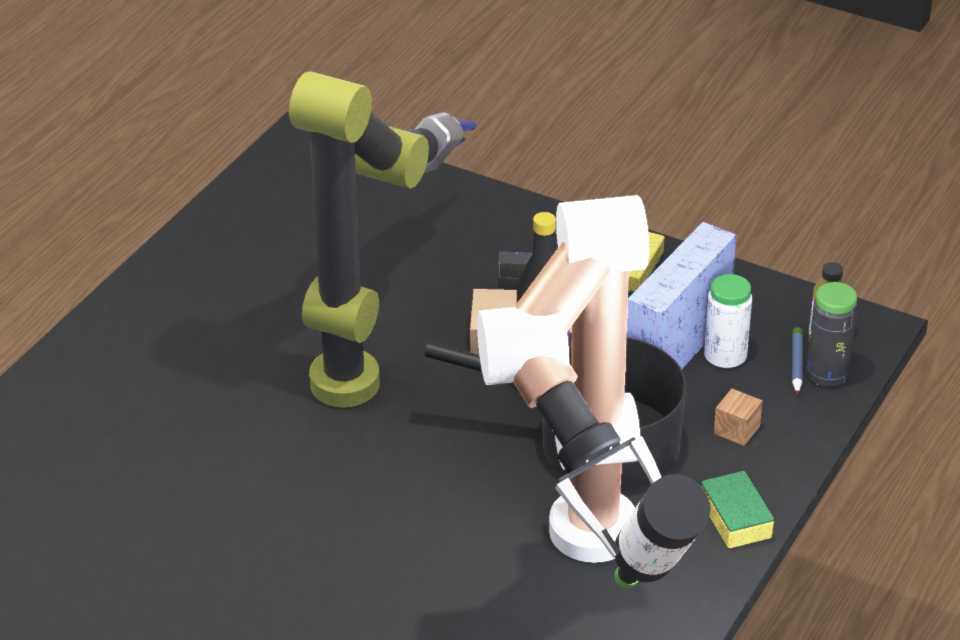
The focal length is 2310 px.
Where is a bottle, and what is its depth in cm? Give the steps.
Location: (660, 529)
Edge pixels: (630, 515), (685, 551)
Span in the image = √((685 − 630)² + (551 − 515)²) = 66 px
Actual span ≈ 7.4 cm
Depth = focal length × actual span / span in the image = 2310 × 7.4 / 66 = 259.0 cm
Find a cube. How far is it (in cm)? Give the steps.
Location: (738, 417)
Edge pixels: (729, 439), (746, 394)
Span in the image = √((746 − 729)² + (439 − 394)²) = 48 px
Actual span ≈ 6.8 cm
Depth = focal length × actual span / span in the image = 2310 × 6.8 / 48 = 327.2 cm
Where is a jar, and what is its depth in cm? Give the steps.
Location: (832, 334)
Edge pixels: (811, 331), (853, 337)
Span in the image = √((853 − 811)² + (337 − 331)²) = 42 px
Actual span ≈ 6.1 cm
Depth = focal length × actual span / span in the image = 2310 × 6.1 / 42 = 335.5 cm
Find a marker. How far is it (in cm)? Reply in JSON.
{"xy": [797, 358], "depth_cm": 338.4}
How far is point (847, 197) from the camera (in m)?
5.25
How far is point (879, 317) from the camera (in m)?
3.48
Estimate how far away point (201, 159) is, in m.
5.38
